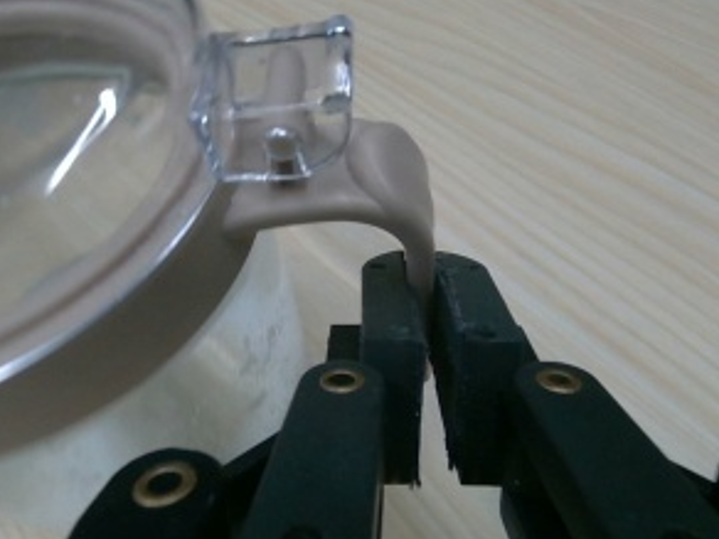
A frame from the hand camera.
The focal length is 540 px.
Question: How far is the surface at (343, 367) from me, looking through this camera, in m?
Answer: The surface at (343, 367) sits about 0.074m away.

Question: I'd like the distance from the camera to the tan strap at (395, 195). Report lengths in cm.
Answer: It's roughly 8.2cm from the lens.

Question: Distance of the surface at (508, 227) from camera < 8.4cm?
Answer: no

